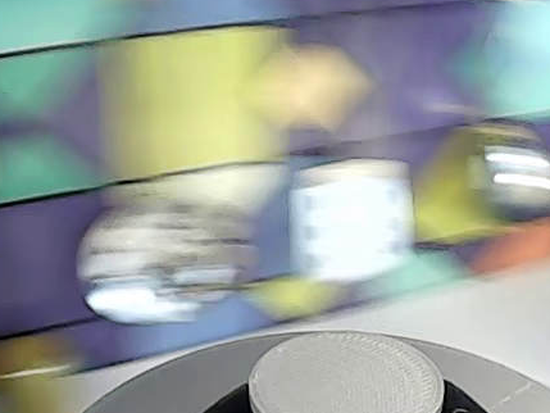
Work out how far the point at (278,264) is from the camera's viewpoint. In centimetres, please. Approximately 37.2 cm.
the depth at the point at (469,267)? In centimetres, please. That's 41.7 cm.
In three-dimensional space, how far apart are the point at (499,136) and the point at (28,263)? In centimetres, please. ~21.6 cm
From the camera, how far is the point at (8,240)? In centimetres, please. Roughly 31.3 cm from the viewpoint.
